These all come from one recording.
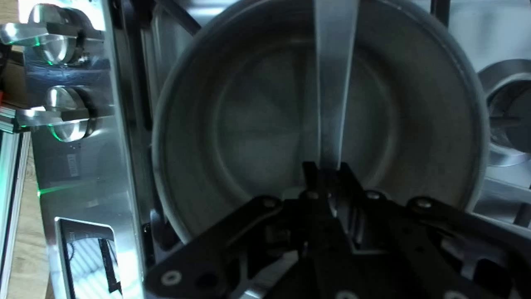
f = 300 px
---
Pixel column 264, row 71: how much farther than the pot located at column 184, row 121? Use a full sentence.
Along the optical axis, pixel column 264, row 71 is offset behind the pot located at column 184, row 121 by 5.4cm.
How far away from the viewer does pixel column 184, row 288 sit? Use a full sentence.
Pixel column 184, row 288 sits 8.0cm from the camera.
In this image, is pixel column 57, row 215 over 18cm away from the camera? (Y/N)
Y
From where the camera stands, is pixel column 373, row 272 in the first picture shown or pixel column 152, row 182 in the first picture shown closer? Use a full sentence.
For pixel column 373, row 272 in the first picture shown versus pixel column 152, row 182 in the first picture shown, closer to the camera is pixel column 373, row 272 in the first picture shown.
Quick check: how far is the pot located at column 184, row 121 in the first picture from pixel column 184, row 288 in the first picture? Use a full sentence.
From the pot located at column 184, row 121 in the first picture to pixel column 184, row 288 in the first picture it is 12.5cm.
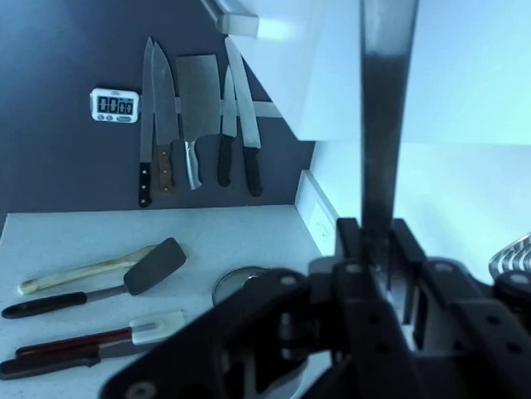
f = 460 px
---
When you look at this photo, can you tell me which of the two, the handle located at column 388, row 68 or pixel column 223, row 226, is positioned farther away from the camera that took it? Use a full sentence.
Comparing the handle located at column 388, row 68 with pixel column 223, row 226, the object at greater depth is pixel column 223, row 226.
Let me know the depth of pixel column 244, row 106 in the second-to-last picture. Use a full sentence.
Pixel column 244, row 106 in the second-to-last picture is at a depth of 24.8cm.
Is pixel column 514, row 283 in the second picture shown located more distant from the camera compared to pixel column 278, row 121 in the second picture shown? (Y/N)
N
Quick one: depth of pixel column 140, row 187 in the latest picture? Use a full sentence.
The camera is separated from pixel column 140, row 187 in the latest picture by 102.9cm.
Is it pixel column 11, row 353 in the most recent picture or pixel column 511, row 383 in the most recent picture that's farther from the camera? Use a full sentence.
Comparing how far pixel column 11, row 353 in the most recent picture and pixel column 511, row 383 in the most recent picture are from the camera, the farther is pixel column 11, row 353 in the most recent picture.
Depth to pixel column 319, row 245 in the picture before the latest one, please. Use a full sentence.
Pixel column 319, row 245 in the picture before the latest one has a depth from the camera of 9.0cm.
